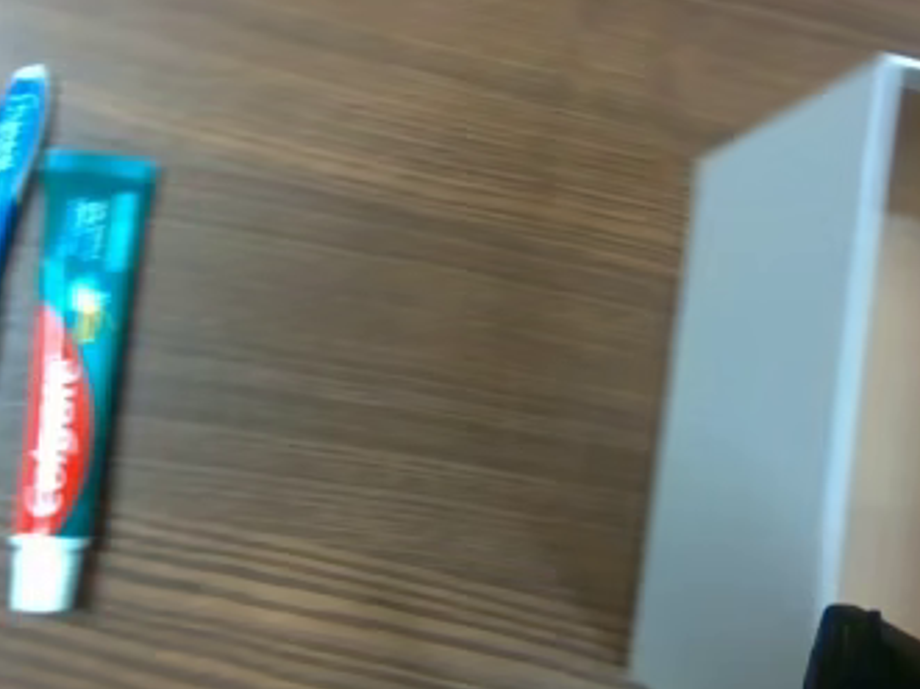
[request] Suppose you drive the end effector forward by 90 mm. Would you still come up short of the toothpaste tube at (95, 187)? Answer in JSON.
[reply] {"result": true}
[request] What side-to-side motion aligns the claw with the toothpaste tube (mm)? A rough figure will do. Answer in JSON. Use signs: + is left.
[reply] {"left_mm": 91}
